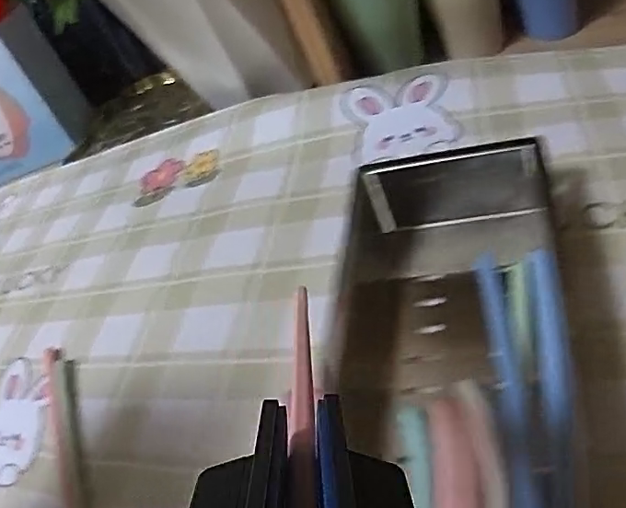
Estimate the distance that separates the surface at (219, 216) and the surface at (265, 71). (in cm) 16.3 cm
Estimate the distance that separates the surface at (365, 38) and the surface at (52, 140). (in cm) 41.5 cm
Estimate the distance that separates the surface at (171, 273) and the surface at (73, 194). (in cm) 21.3 cm
